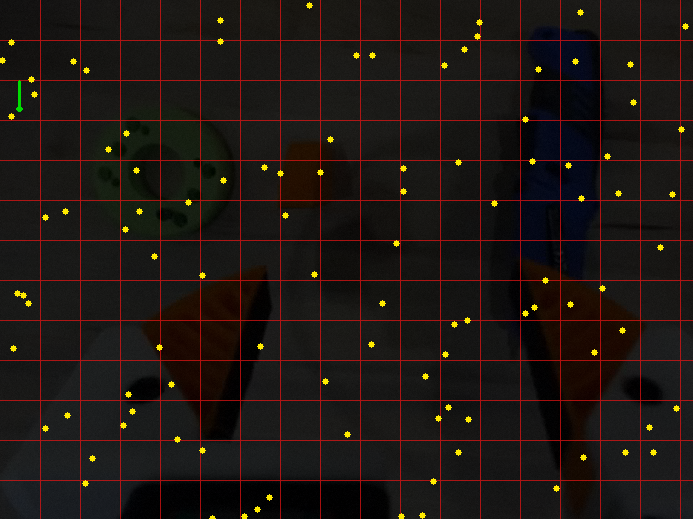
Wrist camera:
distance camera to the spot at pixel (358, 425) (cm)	39.1
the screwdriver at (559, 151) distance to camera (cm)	31.7
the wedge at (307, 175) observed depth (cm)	29.4
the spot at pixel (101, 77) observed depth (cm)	37.1
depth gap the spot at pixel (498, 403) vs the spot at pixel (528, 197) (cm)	5.7
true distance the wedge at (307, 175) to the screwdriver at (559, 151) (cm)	15.6
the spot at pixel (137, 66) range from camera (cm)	36.8
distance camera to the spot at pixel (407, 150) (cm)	36.0
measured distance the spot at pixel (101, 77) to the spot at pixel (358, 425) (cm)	30.5
